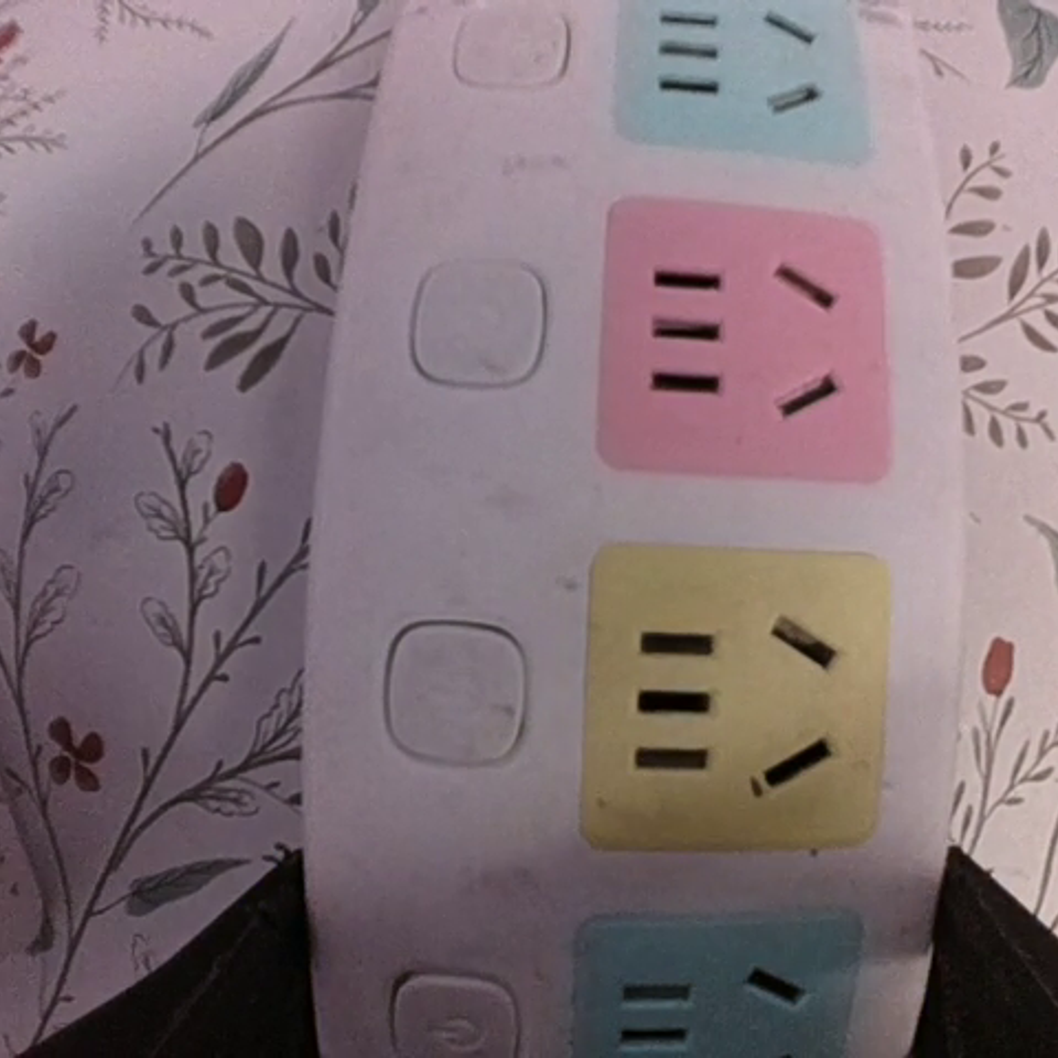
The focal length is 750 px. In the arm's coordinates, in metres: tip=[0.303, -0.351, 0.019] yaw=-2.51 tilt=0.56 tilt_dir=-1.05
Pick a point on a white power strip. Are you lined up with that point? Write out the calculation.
White power strip: at (627, 505)
Going straight down, the gripper lands at: (621, 898)
Gap right in the image ≈ -0.001 m
Gap up in the image ≈ 0.051 m
Image right, in the arm's axes = (cos(yaw), sin(yaw)) = (cos(-2.51), sin(-2.51)) = (-0.807, -0.590)
Image up, in the arm's axes = (-sin(yaw), cos(yaw)) = (0.590, -0.807)
Move = gap right × image right + gap up × image up = -0.001 × (-0.807, -0.590) + 0.051 × (0.590, -0.807) = (0.031, -0.041) m
New position = tip + move = (0.303, -0.351) + (0.031, -0.041) = (0.334, -0.392) m
Length of the move = √(0.031² + (-0.041)²) = 0.051 m
Lined up (within 0.02 m)? 0.051 ≥ 0.02, so no
